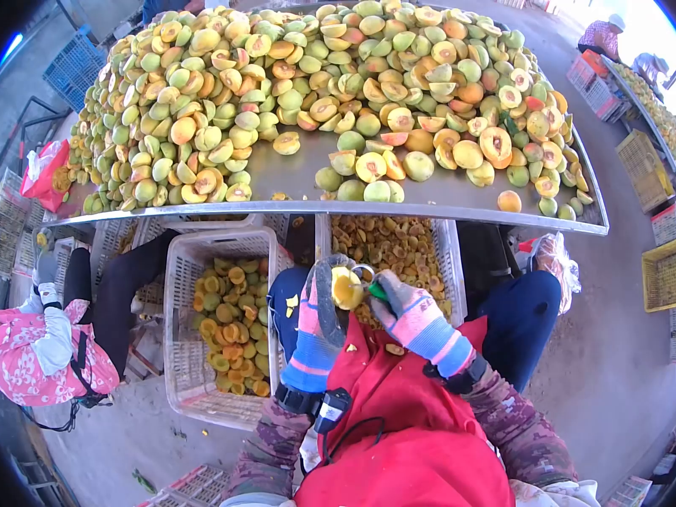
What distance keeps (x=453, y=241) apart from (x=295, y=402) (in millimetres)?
518

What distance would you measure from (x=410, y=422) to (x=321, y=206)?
39.6 centimetres

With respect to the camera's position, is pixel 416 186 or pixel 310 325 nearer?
pixel 310 325

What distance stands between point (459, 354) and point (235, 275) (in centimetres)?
72.4

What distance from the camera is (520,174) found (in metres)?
0.47

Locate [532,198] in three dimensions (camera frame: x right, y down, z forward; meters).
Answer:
(0.473, -0.138, 0.495)

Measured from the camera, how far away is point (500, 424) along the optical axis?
23.9 cm

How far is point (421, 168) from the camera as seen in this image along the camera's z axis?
495 mm

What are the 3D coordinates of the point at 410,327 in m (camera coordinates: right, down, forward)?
(0.088, 0.090, 0.298)

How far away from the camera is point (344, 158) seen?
1.545ft

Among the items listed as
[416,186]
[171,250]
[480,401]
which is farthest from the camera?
[171,250]

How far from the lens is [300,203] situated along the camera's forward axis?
479 mm

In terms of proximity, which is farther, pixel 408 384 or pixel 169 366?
pixel 169 366

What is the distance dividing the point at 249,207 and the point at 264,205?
0.03 metres

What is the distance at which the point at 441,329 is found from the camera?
0.30 meters

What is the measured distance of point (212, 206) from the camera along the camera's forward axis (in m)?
0.49

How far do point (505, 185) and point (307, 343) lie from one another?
0.54m

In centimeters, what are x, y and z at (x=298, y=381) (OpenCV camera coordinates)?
(-5.1, 15.9, 29.3)

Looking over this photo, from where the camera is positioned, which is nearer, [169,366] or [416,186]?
[416,186]

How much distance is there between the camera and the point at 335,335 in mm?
311

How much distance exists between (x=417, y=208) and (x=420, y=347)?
0.825 ft

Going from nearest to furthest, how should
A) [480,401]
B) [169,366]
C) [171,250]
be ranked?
[480,401] → [169,366] → [171,250]

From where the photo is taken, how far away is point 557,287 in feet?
1.16
